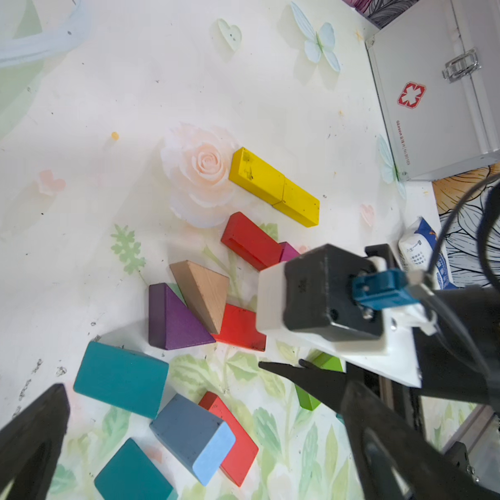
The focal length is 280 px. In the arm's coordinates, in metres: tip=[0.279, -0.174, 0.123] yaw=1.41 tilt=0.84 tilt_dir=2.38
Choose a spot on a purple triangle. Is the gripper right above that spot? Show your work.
Purple triangle: pixel (177, 330)
Where the gripper would land: (126, 354)
Gap right in the picture ≈ 0.032 m
Gap up in the picture ≈ 0.012 m
Picture right, in the arm's axes = (cos(yaw), sin(yaw)) = (cos(1.41), sin(1.41)) = (0.160, 0.987)
Picture up, in the arm's axes = (-sin(yaw), cos(yaw)) = (-0.987, 0.160)
Move = gap right · picture right + gap up · picture up = 0.032 · (0.160, 0.987) + 0.012 · (-0.987, 0.160) = (-0.007, 0.034) m
Goal = tip + move = (0.279, -0.174) + (-0.007, 0.034) = (0.272, -0.140) m
Distance to move = √((-0.007)² + 0.034²) = 0.035 m
Lined up (within 0.02 m)? 0.035 ≥ 0.02, so no
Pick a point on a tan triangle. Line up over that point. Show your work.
Tan triangle: pixel (202, 285)
Where the gripper would land: (126, 354)
Gap right in the picture ≈ 0.053 m
Gap up in the picture ≈ 0.041 m
Picture right, in the arm's axes = (cos(yaw), sin(yaw)) = (cos(1.41), sin(1.41)) = (0.160, 0.987)
Picture up, in the arm's axes = (-sin(yaw), cos(yaw)) = (-0.987, 0.160)
Move = gap right · picture right + gap up · picture up = 0.053 · (0.160, 0.987) + 0.041 · (-0.987, 0.160) = (-0.032, 0.059) m
Goal = tip + move = (0.279, -0.174) + (-0.032, 0.059) = (0.247, -0.115) m
Distance to move = √((-0.032)² + 0.059²) = 0.067 m
Lined up already (within 0.02 m)? 0.067 ≥ 0.02, so no
